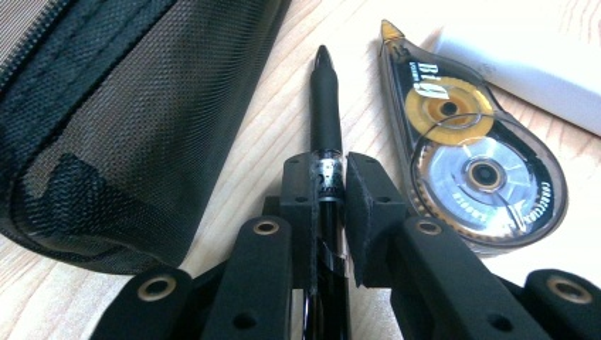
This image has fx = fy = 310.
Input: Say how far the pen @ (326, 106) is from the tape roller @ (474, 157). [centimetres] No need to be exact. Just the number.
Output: 5
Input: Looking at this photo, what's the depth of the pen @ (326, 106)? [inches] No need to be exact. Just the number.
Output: 4
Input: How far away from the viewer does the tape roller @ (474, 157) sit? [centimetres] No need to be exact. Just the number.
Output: 10
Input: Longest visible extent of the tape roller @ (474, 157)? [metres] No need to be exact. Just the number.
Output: 0.08
